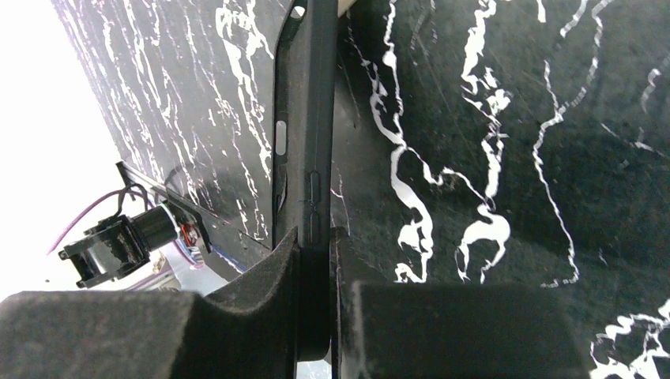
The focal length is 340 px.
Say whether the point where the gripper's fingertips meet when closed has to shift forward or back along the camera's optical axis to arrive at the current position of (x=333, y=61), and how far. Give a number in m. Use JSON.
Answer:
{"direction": "back", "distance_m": 0.027}

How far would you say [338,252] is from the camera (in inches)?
4.29

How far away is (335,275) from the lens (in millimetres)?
89

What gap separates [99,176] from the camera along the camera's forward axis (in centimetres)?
71.7

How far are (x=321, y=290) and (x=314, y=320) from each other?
1.31 inches

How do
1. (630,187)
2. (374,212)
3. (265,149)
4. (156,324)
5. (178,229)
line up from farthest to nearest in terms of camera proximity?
(178,229)
(265,149)
(374,212)
(630,187)
(156,324)

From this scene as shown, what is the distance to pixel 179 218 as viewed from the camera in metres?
0.539

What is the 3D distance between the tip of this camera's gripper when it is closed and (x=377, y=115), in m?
0.070

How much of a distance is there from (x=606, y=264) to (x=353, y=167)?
0.128 m

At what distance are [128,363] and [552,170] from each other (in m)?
0.143

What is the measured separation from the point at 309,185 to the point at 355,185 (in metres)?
0.096

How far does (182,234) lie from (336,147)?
1.414ft

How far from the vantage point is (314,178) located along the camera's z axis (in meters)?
0.119

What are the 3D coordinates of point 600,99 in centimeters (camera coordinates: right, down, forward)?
(8.5, -3.0, 10.9)

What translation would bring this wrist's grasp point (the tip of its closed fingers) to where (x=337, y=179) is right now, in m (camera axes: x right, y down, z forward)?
(0.009, -0.026, 0.074)

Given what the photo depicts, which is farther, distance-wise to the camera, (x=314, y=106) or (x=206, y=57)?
(x=206, y=57)

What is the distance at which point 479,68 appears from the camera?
13.2cm

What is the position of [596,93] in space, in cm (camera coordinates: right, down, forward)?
(8.4, -3.2, 10.9)

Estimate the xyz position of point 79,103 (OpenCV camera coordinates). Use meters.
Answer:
(-0.503, -0.177, 0.665)

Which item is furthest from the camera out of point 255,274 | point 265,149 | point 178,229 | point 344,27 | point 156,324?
point 178,229

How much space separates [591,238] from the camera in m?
0.128

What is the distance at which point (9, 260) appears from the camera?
64.3 cm

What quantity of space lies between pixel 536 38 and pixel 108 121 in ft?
2.432

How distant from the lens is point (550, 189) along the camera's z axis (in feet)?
0.432

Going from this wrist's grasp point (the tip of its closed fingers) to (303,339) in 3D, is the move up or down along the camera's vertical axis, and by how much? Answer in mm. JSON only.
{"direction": "down", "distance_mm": 24}

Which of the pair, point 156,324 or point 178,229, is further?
point 178,229
